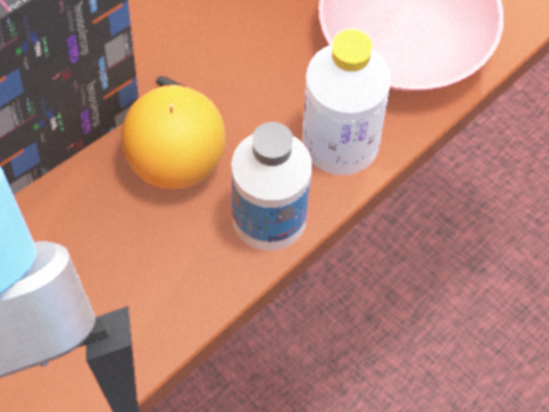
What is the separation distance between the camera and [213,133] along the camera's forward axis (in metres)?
1.113

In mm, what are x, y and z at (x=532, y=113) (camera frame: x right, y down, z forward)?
(362, -130, 2022)

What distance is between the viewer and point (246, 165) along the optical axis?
1.059 metres

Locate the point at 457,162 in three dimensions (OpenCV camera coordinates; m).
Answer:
(0.252, -0.060, 1.982)

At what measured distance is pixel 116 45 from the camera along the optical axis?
3.573ft

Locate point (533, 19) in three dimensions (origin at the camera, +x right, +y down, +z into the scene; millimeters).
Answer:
(225, -162, 1246)

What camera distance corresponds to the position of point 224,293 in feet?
3.667

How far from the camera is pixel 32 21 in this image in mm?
991

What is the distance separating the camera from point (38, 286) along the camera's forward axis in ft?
2.364

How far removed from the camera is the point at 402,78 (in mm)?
1207

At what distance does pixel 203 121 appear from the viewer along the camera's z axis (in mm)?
1109

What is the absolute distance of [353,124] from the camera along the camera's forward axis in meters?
1.100
